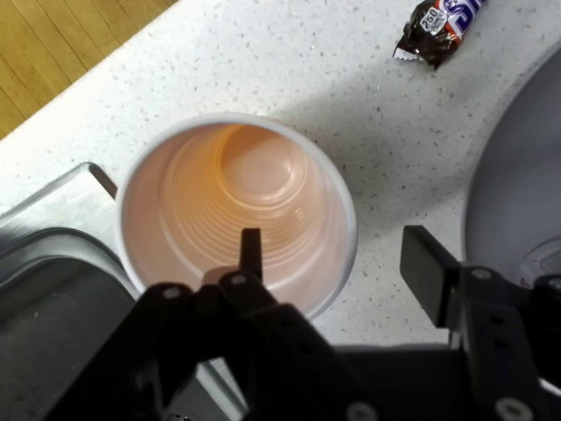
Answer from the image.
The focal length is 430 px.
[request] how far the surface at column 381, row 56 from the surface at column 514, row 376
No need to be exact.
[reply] 21 cm
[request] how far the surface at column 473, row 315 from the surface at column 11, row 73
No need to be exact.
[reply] 133 cm
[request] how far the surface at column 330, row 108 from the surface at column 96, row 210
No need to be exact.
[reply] 17 cm
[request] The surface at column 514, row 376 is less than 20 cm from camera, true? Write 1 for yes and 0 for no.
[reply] 1
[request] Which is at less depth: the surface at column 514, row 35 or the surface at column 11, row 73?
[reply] the surface at column 514, row 35
